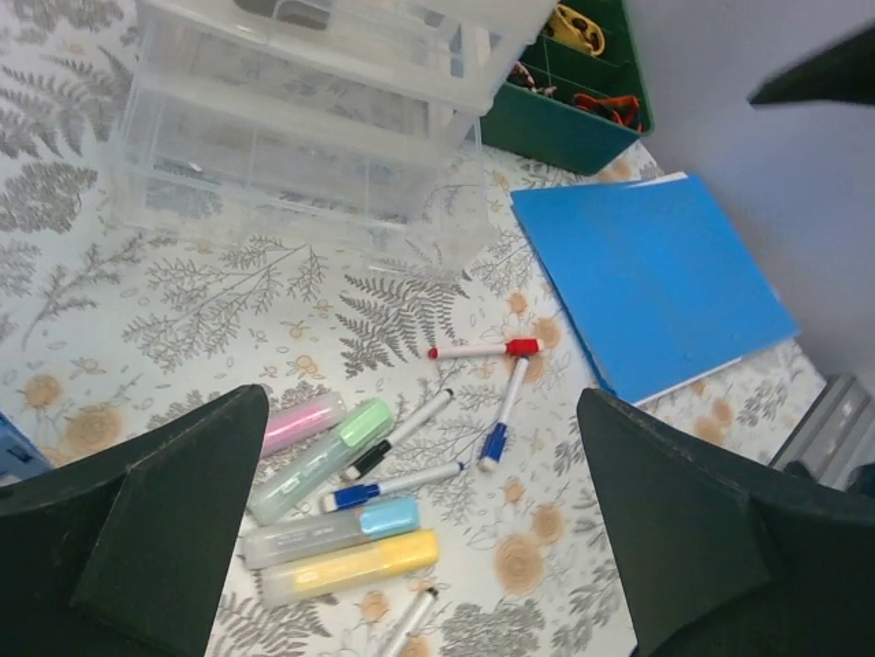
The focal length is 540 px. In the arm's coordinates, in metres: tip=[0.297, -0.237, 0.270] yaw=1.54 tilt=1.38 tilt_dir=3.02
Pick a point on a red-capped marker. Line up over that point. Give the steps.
Red-capped marker: pixel (517, 348)
Going straight down, the gripper lands at: (273, 519)
Offset right in the image: about 0.188 m
Offset up in the image: about 0.154 m
Image right, in the arm's axes = (cos(yaw), sin(yaw)) = (cos(1.54), sin(1.54)) = (0.031, 1.000)
Image up, in the arm's axes = (-sin(yaw), cos(yaw)) = (-1.000, 0.031)
Move = offset right * image right + offset up * image up = 0.188 * (0.031, 1.000) + 0.154 * (-1.000, 0.031) = (-0.148, 0.193) m
Goal = tip + move = (0.297, -0.237) + (-0.148, 0.193) = (0.149, -0.044) m
Distance to move = sqrt((-0.148)^2 + 0.193^2) = 0.243 m
Lined up before the move (within 0.02 m)? 0.243 >= 0.02, so no
